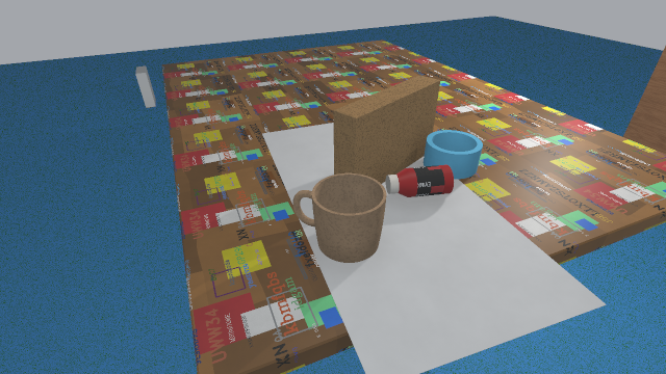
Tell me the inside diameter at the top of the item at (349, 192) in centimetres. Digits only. 8.6
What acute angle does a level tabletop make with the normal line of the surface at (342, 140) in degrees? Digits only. 0
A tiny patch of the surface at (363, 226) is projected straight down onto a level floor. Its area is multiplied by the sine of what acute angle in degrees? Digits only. 2
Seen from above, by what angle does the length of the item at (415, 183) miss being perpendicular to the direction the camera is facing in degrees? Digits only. 8
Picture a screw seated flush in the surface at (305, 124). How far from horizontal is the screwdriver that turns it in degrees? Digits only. 90
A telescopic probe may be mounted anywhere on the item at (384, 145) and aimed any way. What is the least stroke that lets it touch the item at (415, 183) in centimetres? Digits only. 1.7
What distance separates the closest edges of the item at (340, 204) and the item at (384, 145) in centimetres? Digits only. 4.4
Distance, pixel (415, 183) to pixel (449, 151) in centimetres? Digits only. 10.4
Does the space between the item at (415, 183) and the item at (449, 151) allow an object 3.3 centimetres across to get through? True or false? false
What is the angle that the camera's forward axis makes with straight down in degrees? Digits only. 56
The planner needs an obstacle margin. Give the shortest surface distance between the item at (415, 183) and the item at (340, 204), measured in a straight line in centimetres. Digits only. 6.8
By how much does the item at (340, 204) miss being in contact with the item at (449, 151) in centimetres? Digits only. 18.5
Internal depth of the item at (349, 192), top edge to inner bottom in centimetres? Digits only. 7.2
